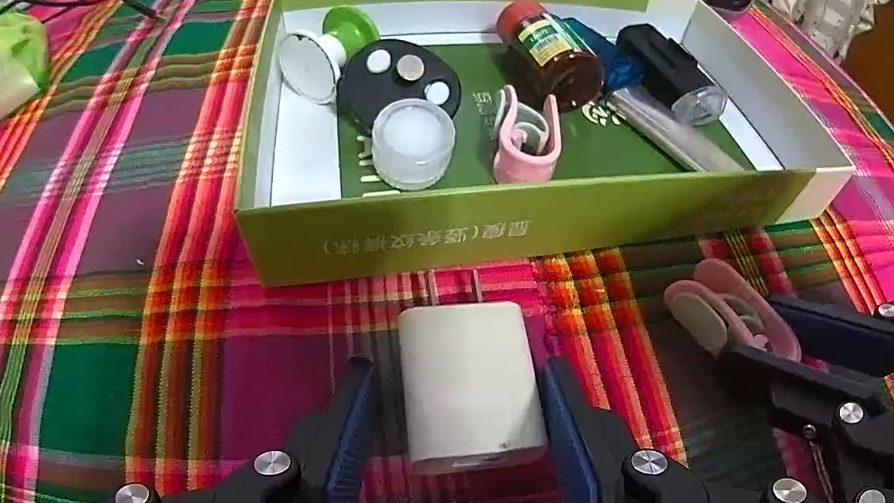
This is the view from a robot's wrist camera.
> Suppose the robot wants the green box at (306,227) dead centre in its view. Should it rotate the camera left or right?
left
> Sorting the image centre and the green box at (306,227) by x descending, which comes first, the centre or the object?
the centre
